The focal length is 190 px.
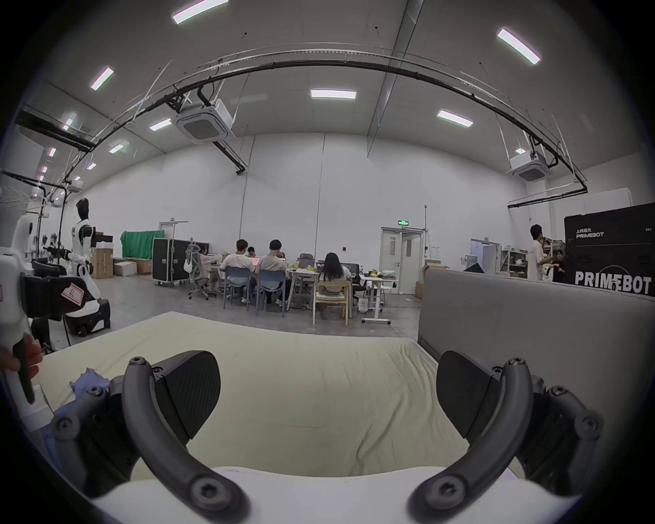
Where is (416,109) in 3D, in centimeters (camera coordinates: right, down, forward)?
(265.0, -451.9, 418.3)

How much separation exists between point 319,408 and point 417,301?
5.45 m

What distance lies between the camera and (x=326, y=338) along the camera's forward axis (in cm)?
125.7

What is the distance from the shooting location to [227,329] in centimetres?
120.2

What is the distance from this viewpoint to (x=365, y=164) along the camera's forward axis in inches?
239.16

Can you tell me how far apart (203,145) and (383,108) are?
705.0 centimetres

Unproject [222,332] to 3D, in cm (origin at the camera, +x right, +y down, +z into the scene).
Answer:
(-70.3, 47.4, 113.1)

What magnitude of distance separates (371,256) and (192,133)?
230.32 inches

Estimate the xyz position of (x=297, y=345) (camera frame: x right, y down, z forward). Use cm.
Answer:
(-18.0, 50.9, 110.9)

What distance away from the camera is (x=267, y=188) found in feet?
20.00

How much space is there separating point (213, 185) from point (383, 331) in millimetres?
7262

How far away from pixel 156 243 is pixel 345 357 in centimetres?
570.2

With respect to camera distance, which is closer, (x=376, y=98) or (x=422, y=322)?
(x=422, y=322)

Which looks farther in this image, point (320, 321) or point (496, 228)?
point (496, 228)

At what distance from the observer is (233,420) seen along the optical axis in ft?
1.46

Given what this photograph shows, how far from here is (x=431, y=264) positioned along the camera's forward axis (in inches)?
227.82

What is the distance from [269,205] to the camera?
240.47 inches

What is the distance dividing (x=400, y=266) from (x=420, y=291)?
1083mm

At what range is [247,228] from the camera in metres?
6.12

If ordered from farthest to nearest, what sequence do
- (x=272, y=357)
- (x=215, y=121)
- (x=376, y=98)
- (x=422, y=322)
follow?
(x=376, y=98) > (x=215, y=121) > (x=422, y=322) > (x=272, y=357)

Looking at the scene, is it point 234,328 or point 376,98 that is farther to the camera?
point 376,98

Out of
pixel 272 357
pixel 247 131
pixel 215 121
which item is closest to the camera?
pixel 272 357

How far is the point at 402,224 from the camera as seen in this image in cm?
611.8
